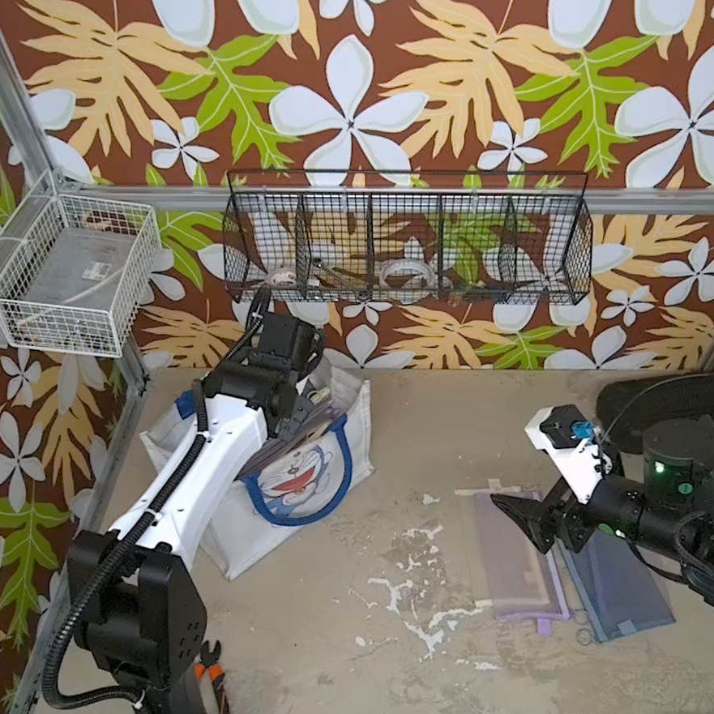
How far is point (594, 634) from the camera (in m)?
0.891
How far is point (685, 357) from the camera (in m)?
1.249
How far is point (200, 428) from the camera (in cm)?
55.5
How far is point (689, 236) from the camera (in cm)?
103.0
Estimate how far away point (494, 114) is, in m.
0.870
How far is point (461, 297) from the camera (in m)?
0.961
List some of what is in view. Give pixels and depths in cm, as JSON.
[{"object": "white wire basket", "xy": [59, 271], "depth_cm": 87.6}, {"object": "black wire basket", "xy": [305, 235], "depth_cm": 98.5}]
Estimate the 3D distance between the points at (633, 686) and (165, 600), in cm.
68.6
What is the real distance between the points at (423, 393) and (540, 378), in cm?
24.7
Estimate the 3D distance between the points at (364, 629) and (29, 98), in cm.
91.0
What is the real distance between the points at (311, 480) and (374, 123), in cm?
55.1
